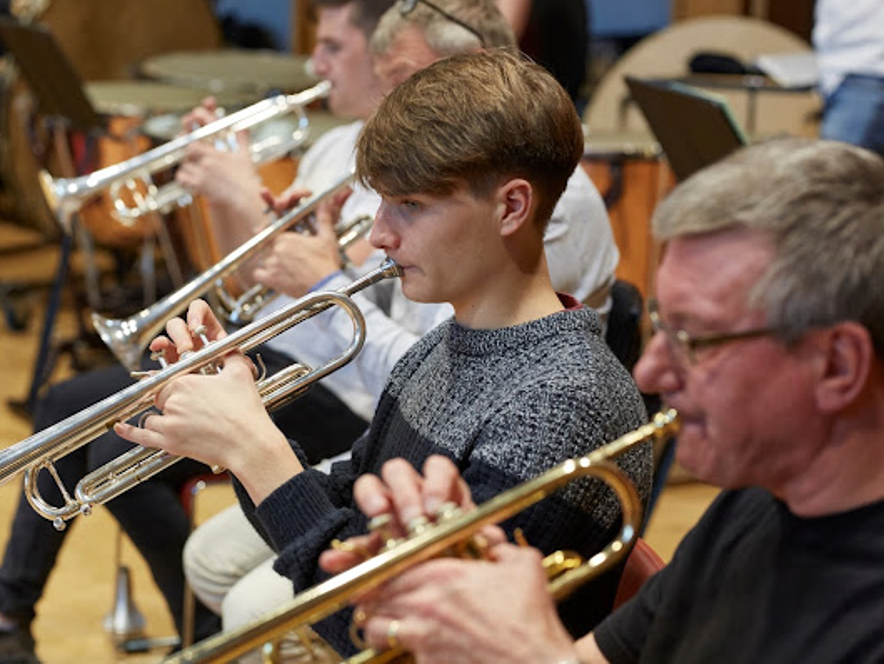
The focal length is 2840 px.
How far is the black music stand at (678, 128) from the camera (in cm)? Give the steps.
Edge pixels: (626, 76), (683, 180)
Physical size ≈ 21.0 cm
Size in pixels = sqrt((683 - 626)^2 + (180 - 76)^2) = 119 px
Distance = focal length * physical size / size in pixels = 2840 * 21.0 / 119 = 501.2 cm
